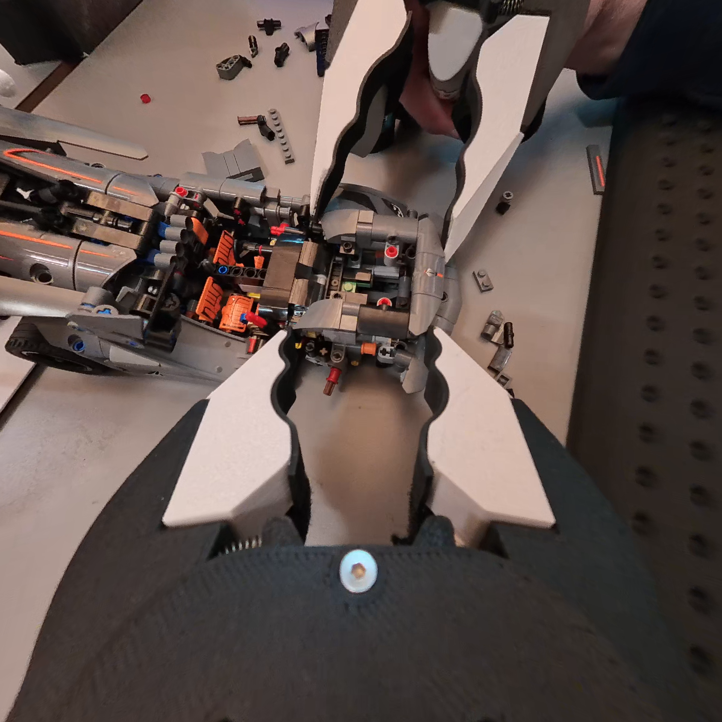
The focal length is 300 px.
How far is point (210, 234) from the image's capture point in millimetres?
180

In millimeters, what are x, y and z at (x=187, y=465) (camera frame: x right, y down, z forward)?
(-41, 24, 71)

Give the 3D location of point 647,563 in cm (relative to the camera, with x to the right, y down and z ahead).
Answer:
(12.7, 9.0, 13.4)

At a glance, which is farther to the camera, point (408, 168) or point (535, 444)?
point (408, 168)

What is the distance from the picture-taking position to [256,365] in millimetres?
105

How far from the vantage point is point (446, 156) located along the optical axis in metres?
0.245

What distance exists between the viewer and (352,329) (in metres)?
0.142

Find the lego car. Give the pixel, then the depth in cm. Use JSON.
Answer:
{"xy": [367, 269], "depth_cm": 17.0}

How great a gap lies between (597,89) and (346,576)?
34.4cm

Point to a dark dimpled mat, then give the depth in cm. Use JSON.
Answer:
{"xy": [664, 352], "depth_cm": 16.5}

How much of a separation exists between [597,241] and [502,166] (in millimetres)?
121

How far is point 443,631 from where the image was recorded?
4.3 cm

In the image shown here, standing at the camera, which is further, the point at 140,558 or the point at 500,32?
the point at 500,32

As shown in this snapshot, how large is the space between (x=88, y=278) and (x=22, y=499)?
0.139 m

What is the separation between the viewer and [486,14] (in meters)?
0.132

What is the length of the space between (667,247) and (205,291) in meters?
0.277

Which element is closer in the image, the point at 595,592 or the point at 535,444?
the point at 595,592

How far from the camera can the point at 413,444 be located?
0.572 ft

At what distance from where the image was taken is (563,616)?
0.145 feet
